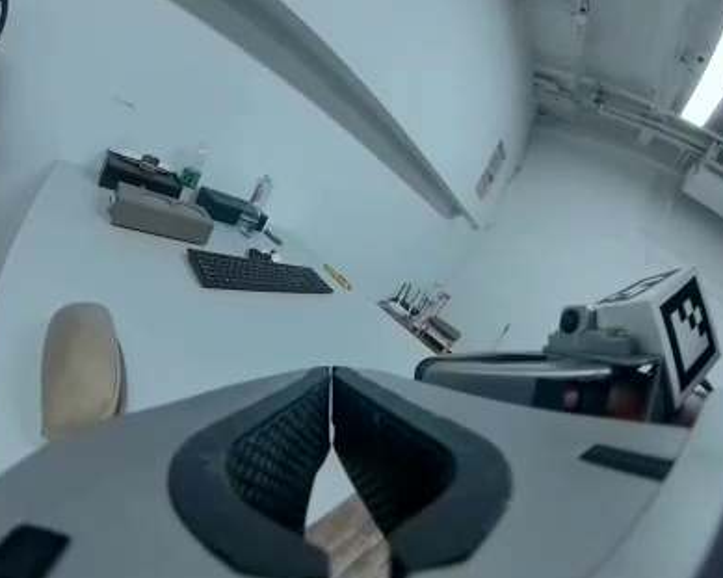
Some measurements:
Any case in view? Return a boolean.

true

